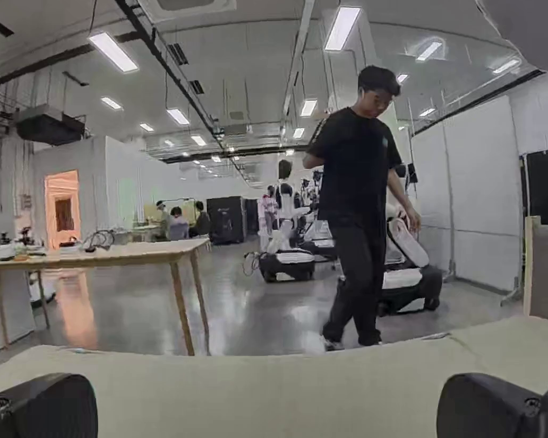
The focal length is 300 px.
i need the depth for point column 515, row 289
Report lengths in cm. The depth is 204.4 cm.
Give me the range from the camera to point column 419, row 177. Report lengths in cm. Approximately 364.7 cm.
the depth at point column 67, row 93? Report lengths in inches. It's roughly 264.2 in from the lens.
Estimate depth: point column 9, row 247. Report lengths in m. Roughly 1.806 m.
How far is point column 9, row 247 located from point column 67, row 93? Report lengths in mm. I get 7184 mm.
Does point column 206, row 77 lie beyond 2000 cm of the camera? no
